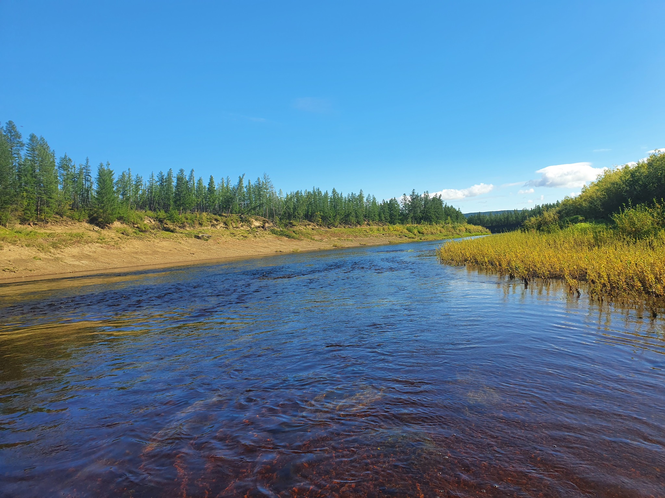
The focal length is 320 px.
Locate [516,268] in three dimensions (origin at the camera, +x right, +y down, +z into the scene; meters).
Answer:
(11.12, 1.21, 19.48)

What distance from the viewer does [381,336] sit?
31.9 feet

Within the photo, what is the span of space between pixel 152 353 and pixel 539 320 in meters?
11.6

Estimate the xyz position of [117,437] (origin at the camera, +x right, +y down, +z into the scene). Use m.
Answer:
(-3.29, 2.89, 4.95)

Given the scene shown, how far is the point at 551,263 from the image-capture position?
17422mm

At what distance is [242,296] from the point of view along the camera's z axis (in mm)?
18766

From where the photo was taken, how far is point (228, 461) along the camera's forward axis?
4.23 metres

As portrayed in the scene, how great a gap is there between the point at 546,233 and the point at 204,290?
1236 inches

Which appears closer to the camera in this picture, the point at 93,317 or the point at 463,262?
the point at 93,317

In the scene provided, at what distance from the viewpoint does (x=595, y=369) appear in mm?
6363

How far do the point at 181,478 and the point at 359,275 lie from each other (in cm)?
2299

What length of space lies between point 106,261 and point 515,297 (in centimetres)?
4780

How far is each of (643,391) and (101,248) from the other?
55633 millimetres

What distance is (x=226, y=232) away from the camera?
248 ft

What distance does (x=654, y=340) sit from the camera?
7613 mm

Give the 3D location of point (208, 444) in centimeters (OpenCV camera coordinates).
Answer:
(-179, 282, 464)

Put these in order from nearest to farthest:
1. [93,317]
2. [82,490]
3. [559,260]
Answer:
[82,490]
[93,317]
[559,260]

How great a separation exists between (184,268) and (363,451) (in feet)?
129

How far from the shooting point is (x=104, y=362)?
851cm

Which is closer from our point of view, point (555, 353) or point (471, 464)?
point (471, 464)

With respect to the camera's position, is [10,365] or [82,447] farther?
[10,365]

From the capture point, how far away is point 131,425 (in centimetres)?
528

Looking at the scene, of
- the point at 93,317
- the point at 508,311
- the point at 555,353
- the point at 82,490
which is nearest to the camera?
the point at 82,490
